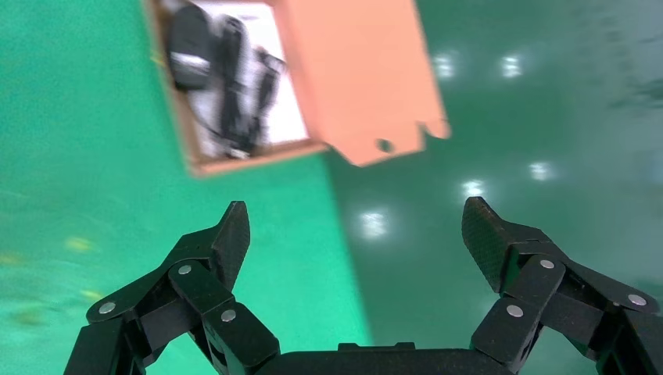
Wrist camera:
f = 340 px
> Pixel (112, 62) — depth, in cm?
about 39.6 centimeters
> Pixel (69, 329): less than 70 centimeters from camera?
yep
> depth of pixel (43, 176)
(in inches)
about 13.6 inches
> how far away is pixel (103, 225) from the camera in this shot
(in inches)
about 14.6 inches
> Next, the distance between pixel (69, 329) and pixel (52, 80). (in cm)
about 26.4 centimeters
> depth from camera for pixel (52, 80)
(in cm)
about 36.3 centimeters
